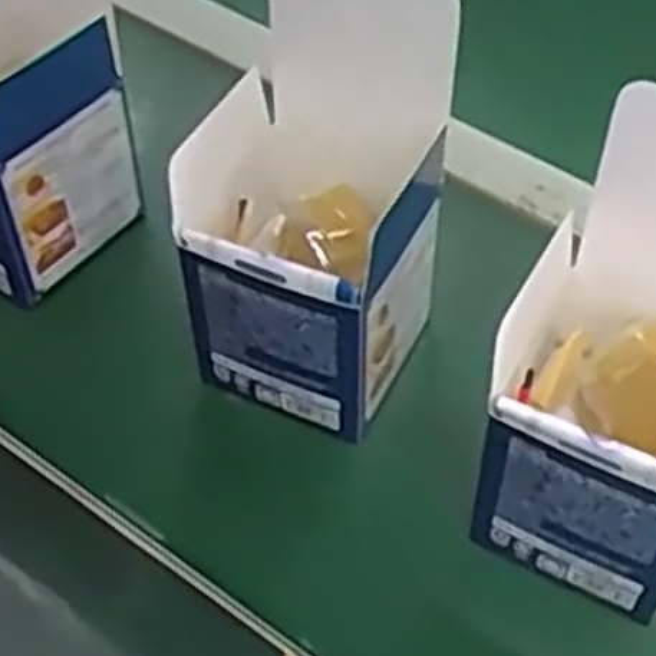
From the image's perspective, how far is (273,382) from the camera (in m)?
0.481

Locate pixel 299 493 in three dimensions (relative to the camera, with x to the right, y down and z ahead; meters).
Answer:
(-0.015, 0.088, 0.593)

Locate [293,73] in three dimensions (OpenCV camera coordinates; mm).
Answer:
(-15, -108, 464)

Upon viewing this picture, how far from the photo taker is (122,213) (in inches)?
21.36

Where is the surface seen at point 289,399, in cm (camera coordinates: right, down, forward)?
(-1.7, 3.1, 48.7)

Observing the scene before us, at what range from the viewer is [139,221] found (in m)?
0.557

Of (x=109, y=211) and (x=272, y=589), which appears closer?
(x=109, y=211)

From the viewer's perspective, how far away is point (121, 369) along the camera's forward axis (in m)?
0.557

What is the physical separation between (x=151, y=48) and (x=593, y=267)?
31.3 cm

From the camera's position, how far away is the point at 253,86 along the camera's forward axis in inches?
17.99

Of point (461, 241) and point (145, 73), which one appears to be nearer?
point (461, 241)

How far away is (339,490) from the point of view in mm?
593

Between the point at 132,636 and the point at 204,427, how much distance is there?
15.7 cm

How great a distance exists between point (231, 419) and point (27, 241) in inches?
5.40

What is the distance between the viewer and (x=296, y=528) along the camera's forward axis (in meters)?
0.602

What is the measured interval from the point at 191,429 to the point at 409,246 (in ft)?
0.596

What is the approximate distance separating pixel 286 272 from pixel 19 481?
0.139m

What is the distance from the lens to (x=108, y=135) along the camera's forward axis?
0.507 m

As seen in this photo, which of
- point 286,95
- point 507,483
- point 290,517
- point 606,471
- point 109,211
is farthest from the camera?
point 290,517

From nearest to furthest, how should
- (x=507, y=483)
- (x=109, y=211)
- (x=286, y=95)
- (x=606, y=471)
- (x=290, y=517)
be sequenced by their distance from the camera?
(x=606, y=471) < (x=507, y=483) < (x=286, y=95) < (x=109, y=211) < (x=290, y=517)

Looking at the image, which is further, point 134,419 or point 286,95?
point 134,419

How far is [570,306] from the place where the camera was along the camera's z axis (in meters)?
0.444

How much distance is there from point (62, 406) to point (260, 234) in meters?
0.162
